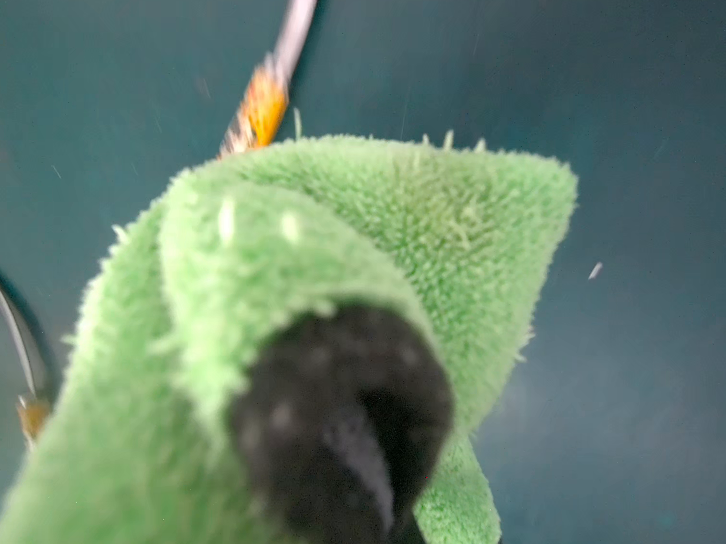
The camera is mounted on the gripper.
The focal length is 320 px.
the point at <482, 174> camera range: 7 cm
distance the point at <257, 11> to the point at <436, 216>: 21 cm
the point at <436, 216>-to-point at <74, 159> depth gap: 17 cm
